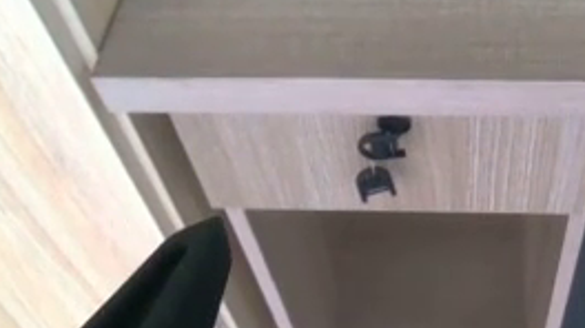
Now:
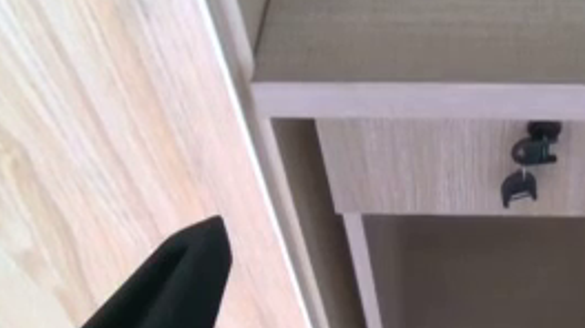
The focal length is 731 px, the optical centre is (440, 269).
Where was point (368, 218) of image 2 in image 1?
[251, 213]
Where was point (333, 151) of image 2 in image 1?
[194, 146]
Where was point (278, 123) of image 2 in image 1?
[135, 117]
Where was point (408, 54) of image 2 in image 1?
[247, 49]
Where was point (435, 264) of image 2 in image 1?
[369, 263]
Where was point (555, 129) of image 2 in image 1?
[403, 124]
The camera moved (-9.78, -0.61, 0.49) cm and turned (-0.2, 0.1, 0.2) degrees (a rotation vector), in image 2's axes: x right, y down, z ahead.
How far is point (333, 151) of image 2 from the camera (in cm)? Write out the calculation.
Same point in image 1: (194, 146)
Lens distortion: small
With the camera's turn undone = (194, 146) rotated by (0.2, -0.1, -0.2) degrees = (192, 144)
Shift in x = 192 - 333 = -141 px
Pixels from centre = 192 - 440 = -248 px
Depth = (focal length · move right - pixels from centre · move ahead) / shift = (731 · (-9.78) - (-248) · 0.49) / (-141) = (-7149.18 - (-121.52)) / (-141) = -7027.66 / (-141) = 49.8 cm
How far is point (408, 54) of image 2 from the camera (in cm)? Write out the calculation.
Same point in image 1: (247, 49)
Lens distortion: small
With the camera's turn undone = (247, 49) rotated by (0.2, -0.1, -0.2) degrees = (245, 47)
Shift in x = 245 - 408 = -163 px
Pixels from centre = 245 - 440 = -195 px
Depth = (focal length · move right - pixels from centre · move ahead) / shift = (731 · (-9.78) - (-195) · 0.49) / (-163) = (-7149.18 - (-95.55)) / (-163) = -7053.63 / (-163) = 43.3 cm
